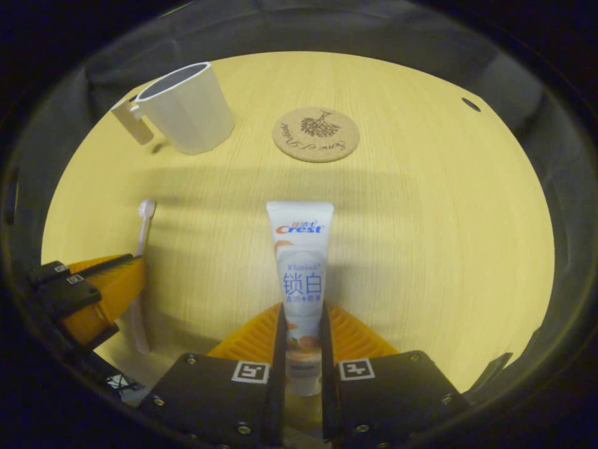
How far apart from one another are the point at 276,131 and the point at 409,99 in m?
0.233

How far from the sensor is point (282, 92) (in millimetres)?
224

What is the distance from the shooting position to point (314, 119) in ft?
0.640

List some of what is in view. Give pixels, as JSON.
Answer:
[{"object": "toothpaste", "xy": [301, 268]}]

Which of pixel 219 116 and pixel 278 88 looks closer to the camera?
pixel 219 116

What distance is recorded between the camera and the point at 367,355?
2.87 inches

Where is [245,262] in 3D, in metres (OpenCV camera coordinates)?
(-0.043, 0.035, 0.153)

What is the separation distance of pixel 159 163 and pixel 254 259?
0.182 m

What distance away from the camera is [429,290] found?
0.138 m

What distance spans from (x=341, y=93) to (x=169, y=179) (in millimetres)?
259

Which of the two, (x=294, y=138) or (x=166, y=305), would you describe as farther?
(x=294, y=138)

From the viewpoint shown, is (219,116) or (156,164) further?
(156,164)

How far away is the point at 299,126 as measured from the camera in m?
0.192

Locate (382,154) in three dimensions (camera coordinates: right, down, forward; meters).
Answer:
(0.086, -0.083, 0.182)

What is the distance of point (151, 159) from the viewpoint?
0.194 m

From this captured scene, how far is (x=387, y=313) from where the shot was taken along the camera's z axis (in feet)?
0.442

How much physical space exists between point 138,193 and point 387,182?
0.902 ft

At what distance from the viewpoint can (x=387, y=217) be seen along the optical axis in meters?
0.160
